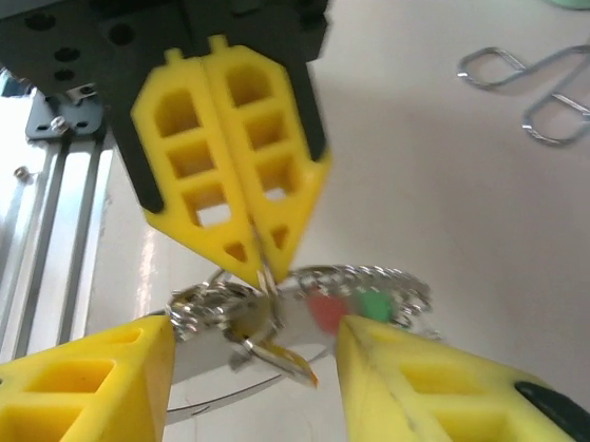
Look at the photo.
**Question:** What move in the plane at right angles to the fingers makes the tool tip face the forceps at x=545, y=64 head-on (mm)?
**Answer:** Right: 238mm, then up: 12mm

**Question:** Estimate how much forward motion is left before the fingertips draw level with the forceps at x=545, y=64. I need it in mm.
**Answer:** 280mm

